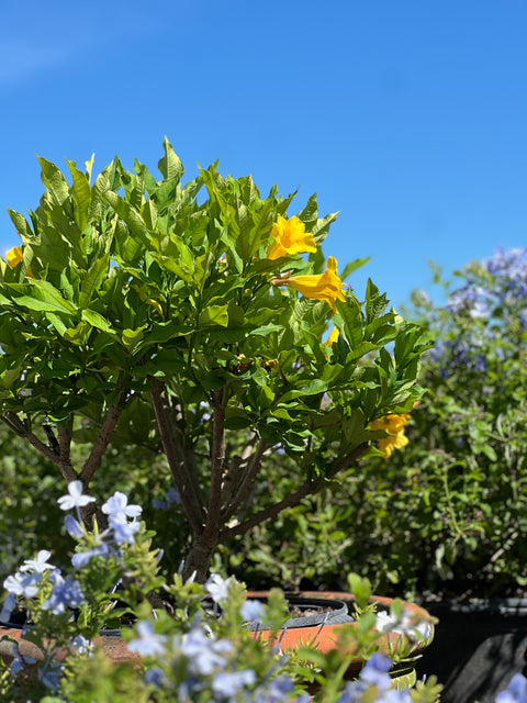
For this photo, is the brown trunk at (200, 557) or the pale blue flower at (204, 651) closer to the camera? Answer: pale blue flower
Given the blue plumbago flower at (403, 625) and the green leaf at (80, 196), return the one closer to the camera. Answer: blue plumbago flower
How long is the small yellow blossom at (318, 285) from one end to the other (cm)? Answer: 6.4
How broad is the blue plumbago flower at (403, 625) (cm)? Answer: 4.1
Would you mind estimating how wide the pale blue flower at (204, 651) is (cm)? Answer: 2.5
